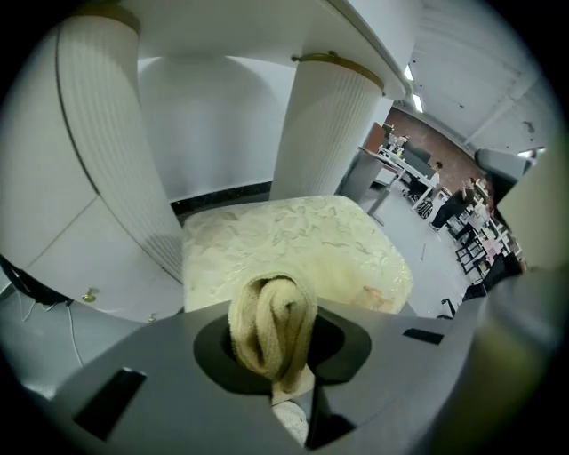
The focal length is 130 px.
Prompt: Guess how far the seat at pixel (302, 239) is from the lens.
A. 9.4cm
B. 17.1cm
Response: B

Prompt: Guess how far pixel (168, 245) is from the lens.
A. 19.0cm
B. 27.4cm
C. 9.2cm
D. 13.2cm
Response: B

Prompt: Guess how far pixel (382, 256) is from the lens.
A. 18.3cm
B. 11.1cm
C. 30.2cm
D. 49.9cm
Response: A

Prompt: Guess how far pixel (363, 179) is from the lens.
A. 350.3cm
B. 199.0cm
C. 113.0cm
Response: C

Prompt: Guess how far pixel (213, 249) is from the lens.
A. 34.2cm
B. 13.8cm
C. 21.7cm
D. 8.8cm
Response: B

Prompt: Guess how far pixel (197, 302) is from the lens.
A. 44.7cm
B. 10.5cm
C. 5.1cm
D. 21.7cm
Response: B

